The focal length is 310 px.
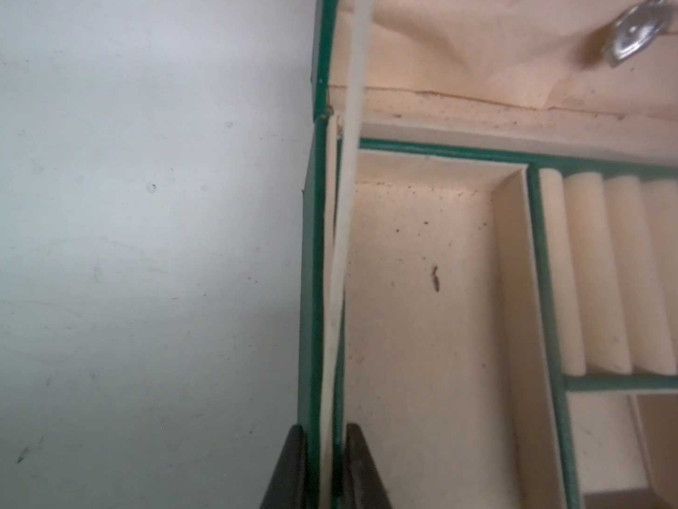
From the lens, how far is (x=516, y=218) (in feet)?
0.356

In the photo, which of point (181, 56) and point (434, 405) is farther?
point (181, 56)

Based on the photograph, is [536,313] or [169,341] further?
[169,341]

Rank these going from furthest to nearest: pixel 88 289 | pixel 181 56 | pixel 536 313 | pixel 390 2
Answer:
pixel 181 56 > pixel 88 289 > pixel 536 313 > pixel 390 2

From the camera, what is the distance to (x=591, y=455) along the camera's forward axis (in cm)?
11.8

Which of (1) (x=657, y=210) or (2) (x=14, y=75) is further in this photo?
(2) (x=14, y=75)

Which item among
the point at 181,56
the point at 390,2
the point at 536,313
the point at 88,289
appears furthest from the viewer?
the point at 181,56

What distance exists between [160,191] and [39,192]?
0.049 m

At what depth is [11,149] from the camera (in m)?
0.132

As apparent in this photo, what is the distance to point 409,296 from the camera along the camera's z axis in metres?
0.113

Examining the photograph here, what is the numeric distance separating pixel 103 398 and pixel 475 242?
15.3 cm

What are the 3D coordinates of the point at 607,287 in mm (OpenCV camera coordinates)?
(83, 10, 101)

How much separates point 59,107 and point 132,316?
9.8 centimetres

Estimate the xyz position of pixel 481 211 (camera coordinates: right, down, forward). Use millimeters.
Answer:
(52, -15, 119)

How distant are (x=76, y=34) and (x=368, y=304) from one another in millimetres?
184

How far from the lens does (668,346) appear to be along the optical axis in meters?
0.098

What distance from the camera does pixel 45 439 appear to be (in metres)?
0.112

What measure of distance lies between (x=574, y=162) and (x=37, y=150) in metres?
0.212

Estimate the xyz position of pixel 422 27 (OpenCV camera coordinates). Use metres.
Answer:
(0.022, -0.056, 0.085)

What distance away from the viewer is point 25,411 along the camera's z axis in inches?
4.45

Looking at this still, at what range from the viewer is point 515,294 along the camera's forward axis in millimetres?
110

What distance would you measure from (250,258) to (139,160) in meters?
0.066

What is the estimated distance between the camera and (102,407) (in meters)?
0.118
